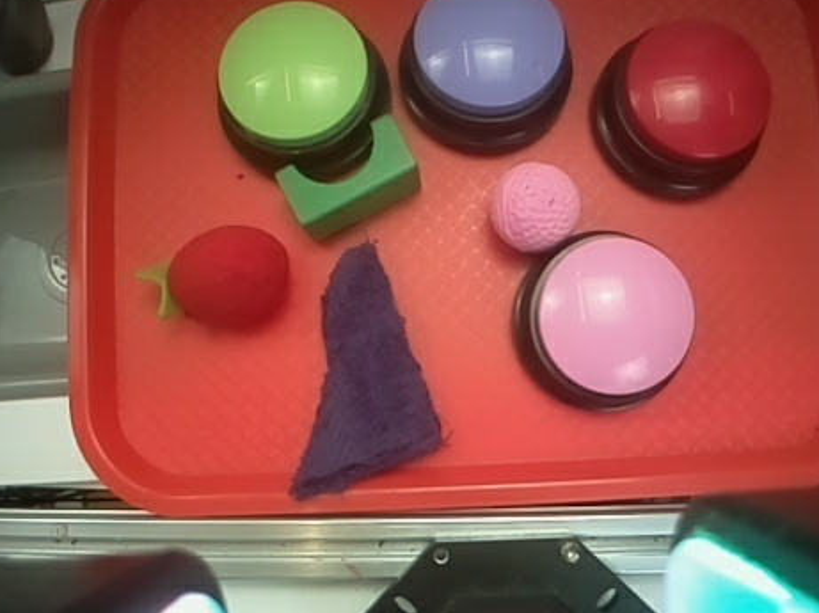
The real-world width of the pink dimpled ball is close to 0.041 m.
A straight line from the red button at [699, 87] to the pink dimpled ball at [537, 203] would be 0.095 m long.
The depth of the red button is 0.265 m.
